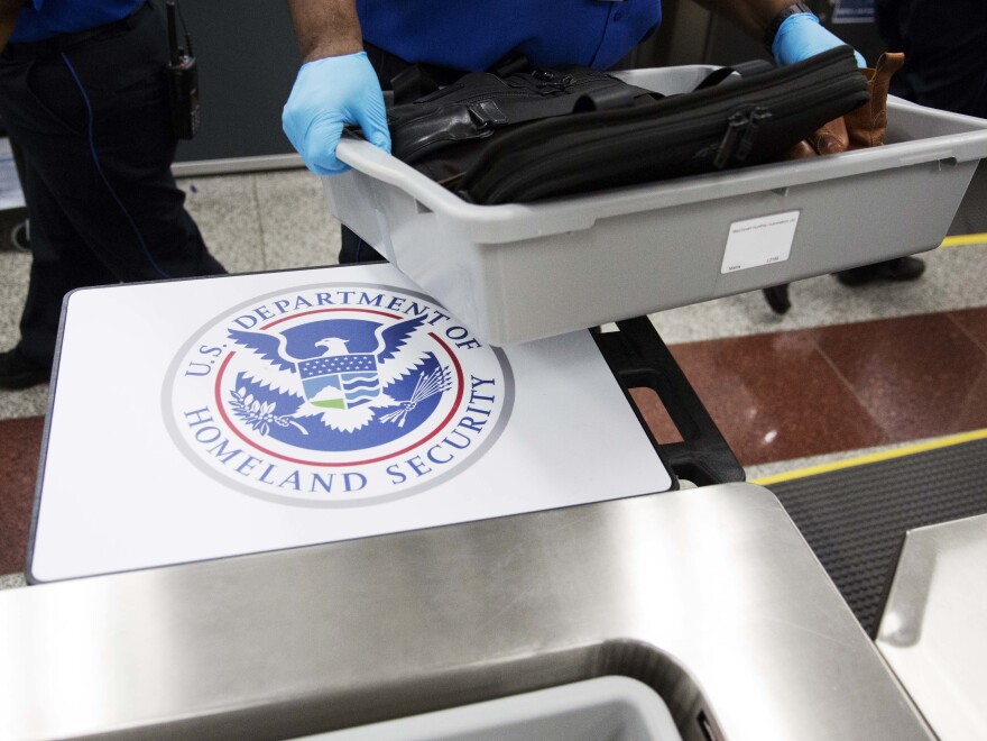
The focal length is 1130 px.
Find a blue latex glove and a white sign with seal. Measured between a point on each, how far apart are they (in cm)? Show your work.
Blue latex glove: pixel (333, 109), depth ≈ 90.9 cm
White sign with seal: pixel (307, 422), depth ≈ 82.5 cm
Gap across the image ≈ 24.7 cm
Depth gap = 90.9 - 82.5 = 8.4 cm
Total distance = √(gap across the image² + depth gap²) = √(24.7² + 8.4²) = 26.1 cm
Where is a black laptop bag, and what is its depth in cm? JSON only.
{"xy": [614, 127], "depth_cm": 74.1}
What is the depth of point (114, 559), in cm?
72.6
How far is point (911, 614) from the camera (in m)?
0.715
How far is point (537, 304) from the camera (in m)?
0.774
